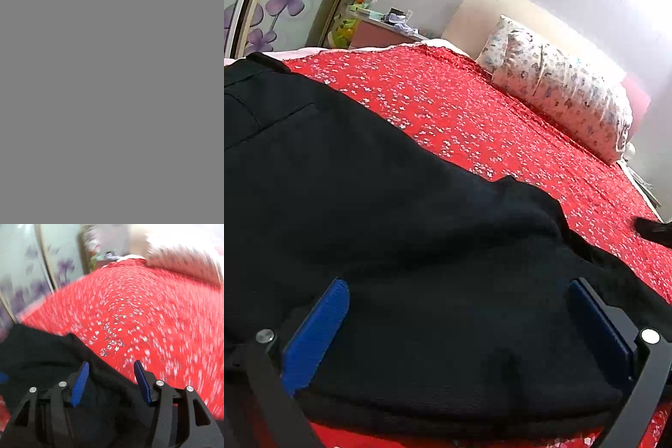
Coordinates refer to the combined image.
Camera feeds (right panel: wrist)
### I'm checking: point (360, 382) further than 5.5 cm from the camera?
yes

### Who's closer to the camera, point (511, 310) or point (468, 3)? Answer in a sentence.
Pretty sure it's point (511, 310).

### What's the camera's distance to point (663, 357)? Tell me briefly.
About 4.9 cm.

